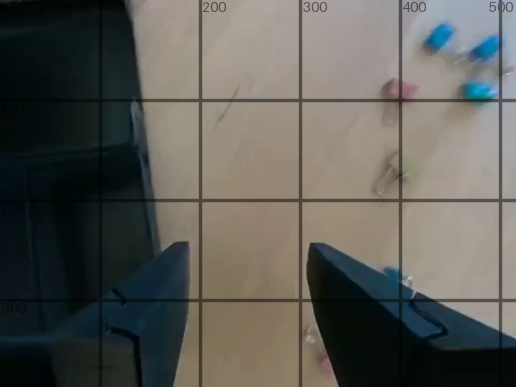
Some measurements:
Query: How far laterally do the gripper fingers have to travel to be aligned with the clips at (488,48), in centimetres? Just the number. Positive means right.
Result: 16.1
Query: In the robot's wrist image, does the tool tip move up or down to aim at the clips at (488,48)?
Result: up
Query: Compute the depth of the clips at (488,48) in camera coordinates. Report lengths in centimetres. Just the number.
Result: 22.6
